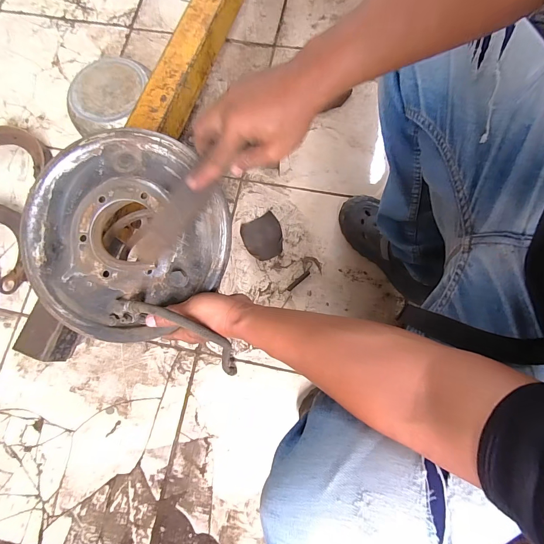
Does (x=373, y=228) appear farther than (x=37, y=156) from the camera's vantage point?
No

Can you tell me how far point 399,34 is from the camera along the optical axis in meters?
0.26

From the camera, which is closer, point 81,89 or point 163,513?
point 163,513

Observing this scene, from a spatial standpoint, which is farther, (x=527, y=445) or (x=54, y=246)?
(x=54, y=246)

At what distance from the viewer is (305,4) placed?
0.90 m

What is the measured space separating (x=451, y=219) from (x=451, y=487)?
0.29 metres

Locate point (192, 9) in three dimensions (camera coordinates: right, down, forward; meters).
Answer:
(-0.166, -0.552, 0.689)

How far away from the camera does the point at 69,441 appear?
2.098ft

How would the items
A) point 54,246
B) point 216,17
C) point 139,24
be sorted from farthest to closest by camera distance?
point 139,24
point 216,17
point 54,246

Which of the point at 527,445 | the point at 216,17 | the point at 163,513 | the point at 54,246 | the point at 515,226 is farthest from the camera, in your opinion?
the point at 216,17

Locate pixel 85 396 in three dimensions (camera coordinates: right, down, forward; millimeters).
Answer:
(-377, 251, 663)

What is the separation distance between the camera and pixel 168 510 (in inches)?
24.20

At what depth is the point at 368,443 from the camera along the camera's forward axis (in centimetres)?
26.6

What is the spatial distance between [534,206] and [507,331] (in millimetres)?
140

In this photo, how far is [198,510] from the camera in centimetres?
60.9

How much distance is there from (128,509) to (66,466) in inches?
5.69

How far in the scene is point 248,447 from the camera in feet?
2.08

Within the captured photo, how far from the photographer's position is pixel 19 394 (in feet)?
2.19

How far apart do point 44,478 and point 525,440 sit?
78.5 cm

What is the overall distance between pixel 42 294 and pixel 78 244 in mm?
77

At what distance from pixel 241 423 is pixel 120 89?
733 mm

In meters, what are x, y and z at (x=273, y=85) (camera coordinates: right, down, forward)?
(0.001, -0.167, 0.293)

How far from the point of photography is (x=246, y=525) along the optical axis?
60.2cm
